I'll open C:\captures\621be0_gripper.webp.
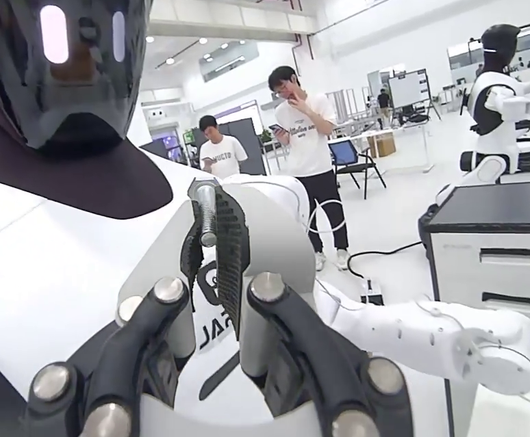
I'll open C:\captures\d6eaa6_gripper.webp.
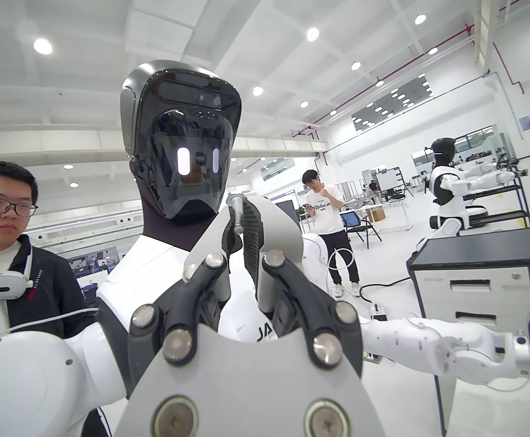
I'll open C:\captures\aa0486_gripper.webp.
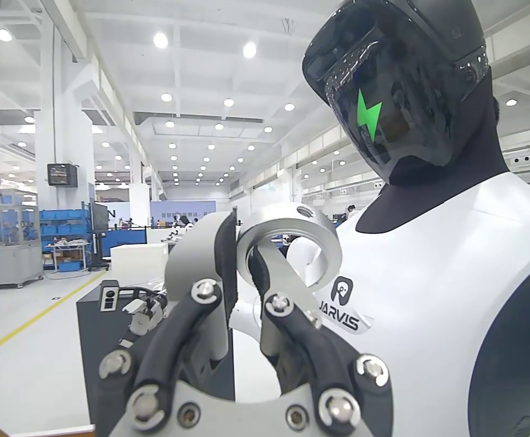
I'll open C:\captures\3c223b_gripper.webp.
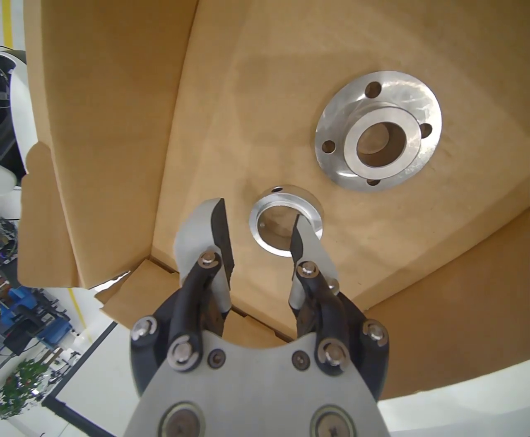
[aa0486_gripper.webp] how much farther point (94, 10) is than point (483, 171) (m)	3.93
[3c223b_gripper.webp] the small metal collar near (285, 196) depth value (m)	0.12
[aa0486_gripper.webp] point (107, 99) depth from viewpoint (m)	5.55
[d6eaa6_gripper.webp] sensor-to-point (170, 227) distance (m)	0.32
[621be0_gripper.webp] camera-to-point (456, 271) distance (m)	0.90
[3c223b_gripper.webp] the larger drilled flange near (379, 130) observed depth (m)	0.09
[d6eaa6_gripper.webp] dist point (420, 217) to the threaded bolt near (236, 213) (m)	5.86
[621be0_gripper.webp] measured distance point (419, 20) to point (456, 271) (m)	6.69
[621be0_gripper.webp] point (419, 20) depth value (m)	5.98
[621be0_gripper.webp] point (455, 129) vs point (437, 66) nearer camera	point (455, 129)
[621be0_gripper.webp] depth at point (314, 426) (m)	0.06
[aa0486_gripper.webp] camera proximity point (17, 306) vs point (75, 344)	point (75, 344)
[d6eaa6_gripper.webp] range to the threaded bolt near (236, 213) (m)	0.13
